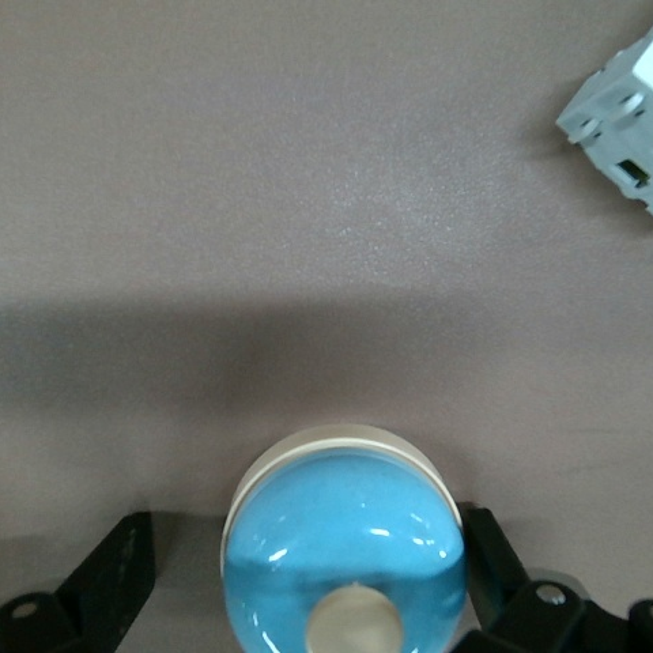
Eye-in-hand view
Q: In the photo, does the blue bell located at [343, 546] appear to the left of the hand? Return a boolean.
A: False
